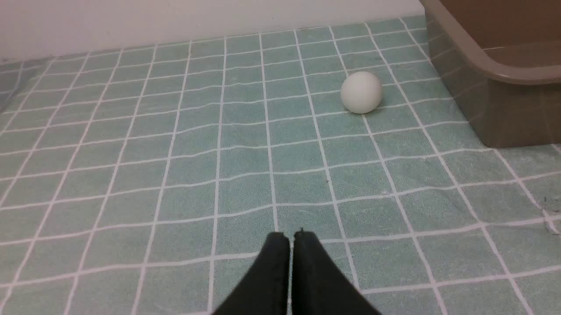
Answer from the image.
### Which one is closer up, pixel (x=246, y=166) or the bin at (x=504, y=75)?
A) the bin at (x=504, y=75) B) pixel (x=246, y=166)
A

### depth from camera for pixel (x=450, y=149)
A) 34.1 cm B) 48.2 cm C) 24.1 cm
A

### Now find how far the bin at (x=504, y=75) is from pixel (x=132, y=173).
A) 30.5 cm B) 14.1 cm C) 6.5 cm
A

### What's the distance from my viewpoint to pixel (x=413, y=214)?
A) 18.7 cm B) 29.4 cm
B

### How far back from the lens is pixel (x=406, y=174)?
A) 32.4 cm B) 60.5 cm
A

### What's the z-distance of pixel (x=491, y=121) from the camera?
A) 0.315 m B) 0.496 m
A

